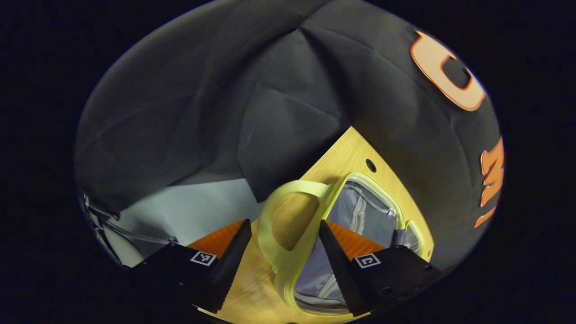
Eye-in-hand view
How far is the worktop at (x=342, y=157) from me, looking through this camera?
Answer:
373 millimeters or so.
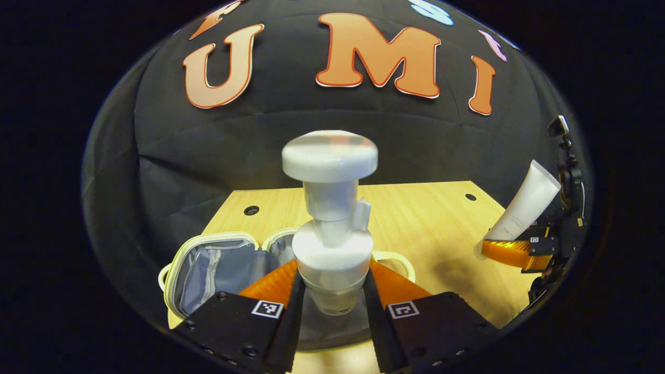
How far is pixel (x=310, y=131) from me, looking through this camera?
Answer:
450 millimeters or so.
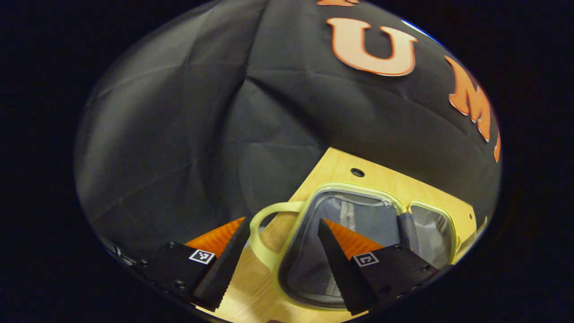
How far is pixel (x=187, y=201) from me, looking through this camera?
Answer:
427 millimeters or so.
